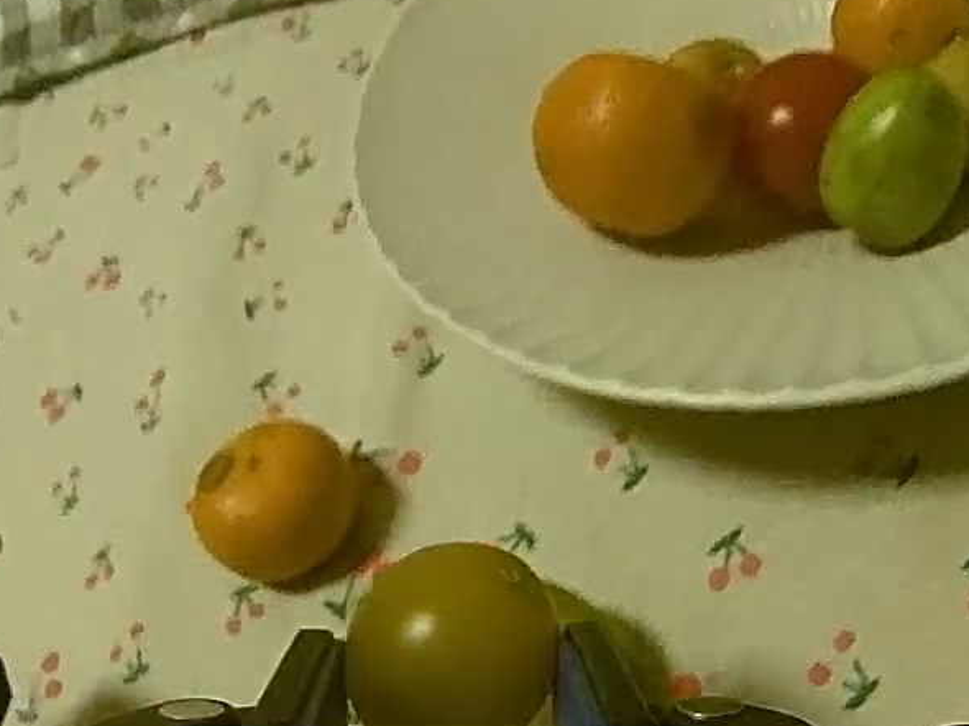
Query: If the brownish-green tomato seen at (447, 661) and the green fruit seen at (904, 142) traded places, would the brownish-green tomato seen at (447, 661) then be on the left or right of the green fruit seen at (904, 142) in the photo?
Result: right
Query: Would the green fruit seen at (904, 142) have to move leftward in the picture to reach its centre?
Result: yes
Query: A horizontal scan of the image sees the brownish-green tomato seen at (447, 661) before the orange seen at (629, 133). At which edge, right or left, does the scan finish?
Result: right
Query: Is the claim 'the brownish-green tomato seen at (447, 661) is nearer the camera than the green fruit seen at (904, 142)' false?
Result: no
